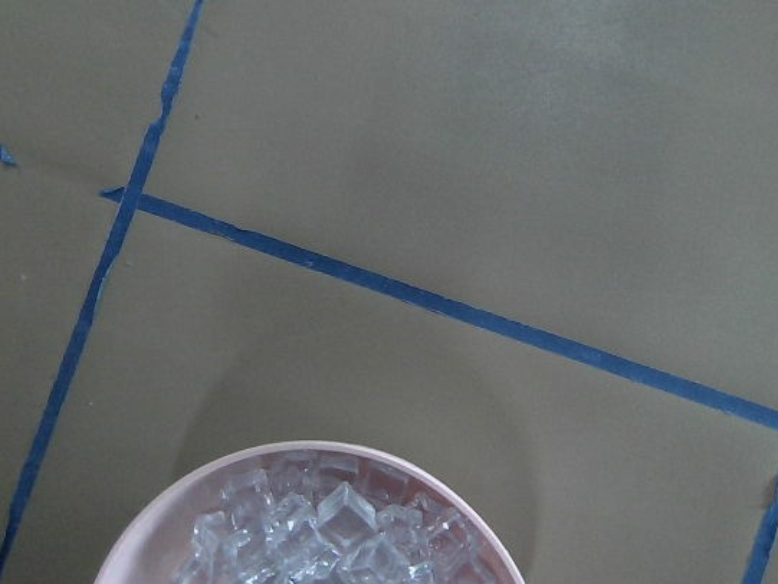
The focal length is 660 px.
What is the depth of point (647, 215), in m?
0.377
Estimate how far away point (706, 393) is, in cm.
37.1
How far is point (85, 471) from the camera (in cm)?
38.7
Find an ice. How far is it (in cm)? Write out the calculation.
Position in the image: (345, 514)
Edge pixels: (325, 498), (366, 539)
Size in the image = sqrt((366 - 325)**2 + (539 - 498)**2) = 58 px
True size ~ 2.7 cm
Distance from the camera = focal length * true size / size in the image = 660 * 2.7 / 58 = 30.7 cm
